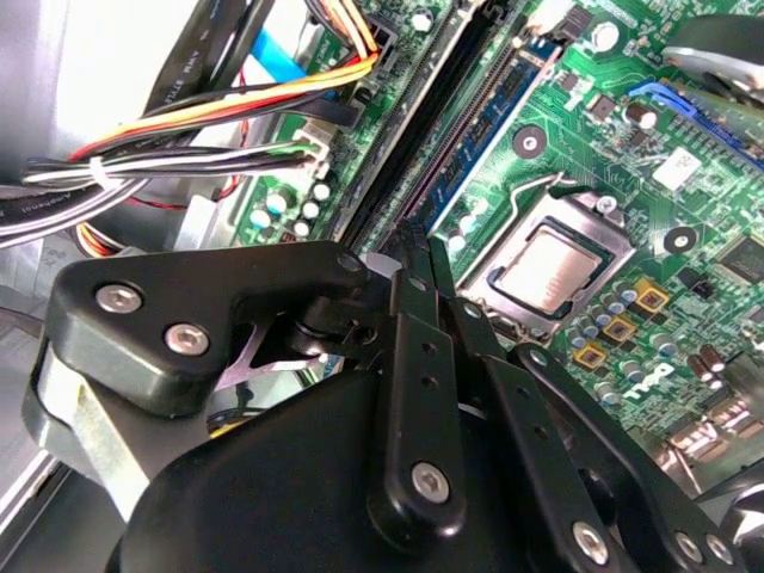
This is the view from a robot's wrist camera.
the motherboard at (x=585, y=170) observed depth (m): 0.173
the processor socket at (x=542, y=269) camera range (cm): 19.0
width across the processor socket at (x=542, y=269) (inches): 2.2
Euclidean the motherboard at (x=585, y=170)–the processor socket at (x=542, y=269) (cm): 4.1
